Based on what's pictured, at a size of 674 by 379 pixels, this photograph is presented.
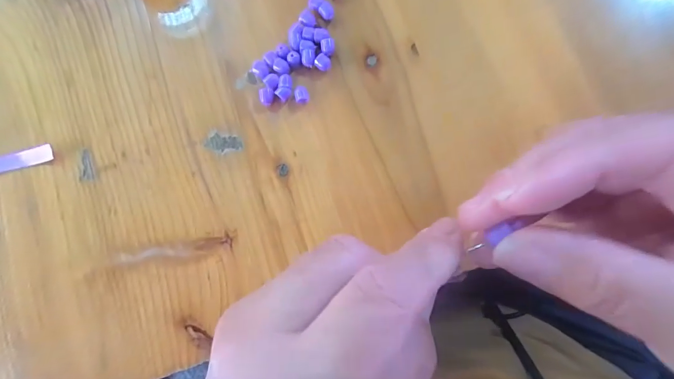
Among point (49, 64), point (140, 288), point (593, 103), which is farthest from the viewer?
point (49, 64)

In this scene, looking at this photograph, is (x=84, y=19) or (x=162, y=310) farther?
(x=84, y=19)

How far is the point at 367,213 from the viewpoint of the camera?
20.6 cm

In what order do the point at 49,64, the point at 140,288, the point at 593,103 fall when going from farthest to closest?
the point at 49,64, the point at 140,288, the point at 593,103

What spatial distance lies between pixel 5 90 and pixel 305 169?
0.709ft

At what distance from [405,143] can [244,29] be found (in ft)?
0.41

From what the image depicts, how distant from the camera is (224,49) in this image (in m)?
0.23

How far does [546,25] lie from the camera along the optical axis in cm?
20.3

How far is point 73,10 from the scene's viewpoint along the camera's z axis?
0.25 meters

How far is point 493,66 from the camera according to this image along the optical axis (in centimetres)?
20.5

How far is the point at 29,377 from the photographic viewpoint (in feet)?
0.72

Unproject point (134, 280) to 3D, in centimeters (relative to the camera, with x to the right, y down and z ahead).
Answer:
(-12.3, 5.5, 21.7)

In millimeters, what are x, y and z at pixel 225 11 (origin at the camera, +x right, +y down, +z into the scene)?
(-72, -115, 230)

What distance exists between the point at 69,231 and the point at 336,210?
0.17m

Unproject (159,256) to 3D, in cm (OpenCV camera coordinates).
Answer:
(-10.7, 4.0, 21.5)

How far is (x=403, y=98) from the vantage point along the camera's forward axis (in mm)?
210

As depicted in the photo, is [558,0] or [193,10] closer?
[558,0]

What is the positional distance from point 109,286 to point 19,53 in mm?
175

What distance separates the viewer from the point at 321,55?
21.2 cm

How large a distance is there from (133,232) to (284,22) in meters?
0.16

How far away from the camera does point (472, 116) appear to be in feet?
0.67

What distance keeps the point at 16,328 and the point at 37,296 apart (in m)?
0.02

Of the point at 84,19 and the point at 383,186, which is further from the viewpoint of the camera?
the point at 84,19
